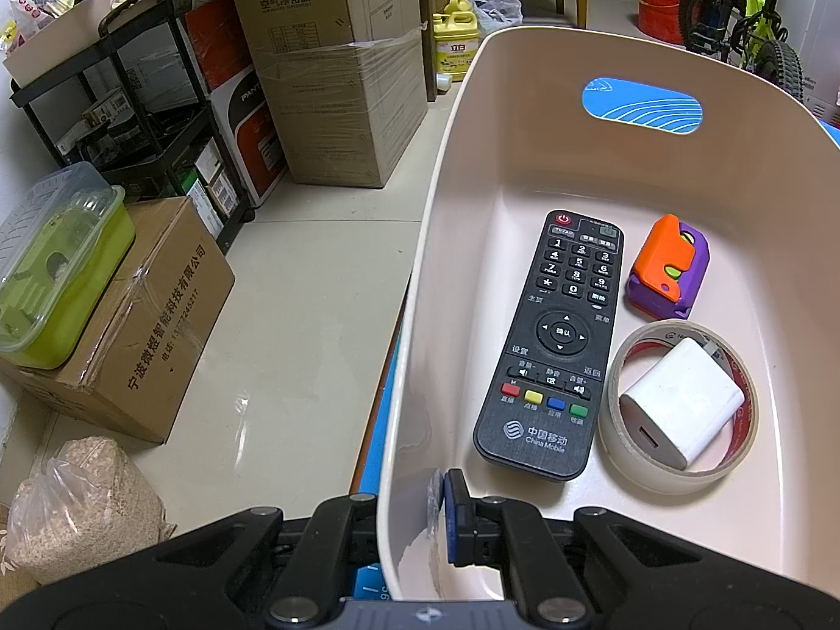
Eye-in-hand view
<question>If a robot misplaced the black remote control onto the white charger block at pixel <681, 403>'s location, which direction in the image fixes it, left or right?</question>
<answer>left</answer>
<question>After swapping the positions of the white charger block at pixel <681, 403> and the black remote control in an editor, which side of the black remote control is the white charger block at pixel <681, 403> on, right or left?</question>
<answer>left</answer>
<question>Splitting the image down the middle and listing items per half, on which half's list, left or right, does the green container at pixel <55, 230> appear?</question>
<answer>left</answer>
